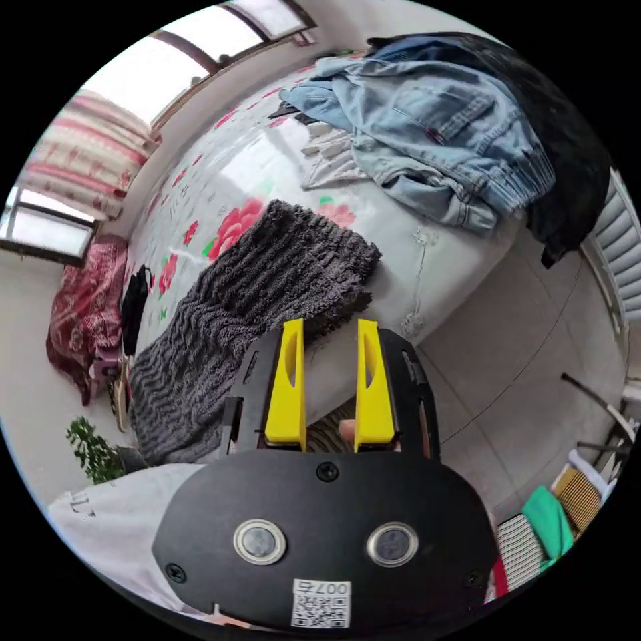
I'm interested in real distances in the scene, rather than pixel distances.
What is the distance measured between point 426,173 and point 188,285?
0.570 metres

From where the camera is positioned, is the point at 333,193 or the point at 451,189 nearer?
the point at 451,189

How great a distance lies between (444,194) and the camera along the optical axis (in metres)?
0.167

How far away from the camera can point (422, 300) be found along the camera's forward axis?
0.208m

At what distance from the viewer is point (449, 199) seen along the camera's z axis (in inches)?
6.68

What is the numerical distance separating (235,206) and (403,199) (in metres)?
0.388

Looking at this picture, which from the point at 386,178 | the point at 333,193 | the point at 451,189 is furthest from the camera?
the point at 333,193

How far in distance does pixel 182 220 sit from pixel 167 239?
0.433ft

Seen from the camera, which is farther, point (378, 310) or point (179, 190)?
point (179, 190)

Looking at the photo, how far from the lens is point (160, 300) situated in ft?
1.692

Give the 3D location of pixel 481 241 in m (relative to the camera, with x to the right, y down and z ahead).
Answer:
(0.213, -0.115, 0.178)

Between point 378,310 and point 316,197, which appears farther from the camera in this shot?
point 316,197

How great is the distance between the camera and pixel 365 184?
0.247 metres

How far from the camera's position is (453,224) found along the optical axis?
0.184 metres

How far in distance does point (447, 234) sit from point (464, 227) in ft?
0.092

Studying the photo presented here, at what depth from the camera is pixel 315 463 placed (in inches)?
1.83

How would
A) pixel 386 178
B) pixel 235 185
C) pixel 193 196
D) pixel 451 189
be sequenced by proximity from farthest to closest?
pixel 193 196 > pixel 235 185 > pixel 386 178 > pixel 451 189

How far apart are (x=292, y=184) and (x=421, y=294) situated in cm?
32.2

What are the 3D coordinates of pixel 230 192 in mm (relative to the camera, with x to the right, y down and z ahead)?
(-253, -374, 399)

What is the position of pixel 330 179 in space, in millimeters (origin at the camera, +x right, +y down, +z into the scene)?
(16, -260, 266)

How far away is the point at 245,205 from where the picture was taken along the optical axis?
359 mm

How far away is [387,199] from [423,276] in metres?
0.134

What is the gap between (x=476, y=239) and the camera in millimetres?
181
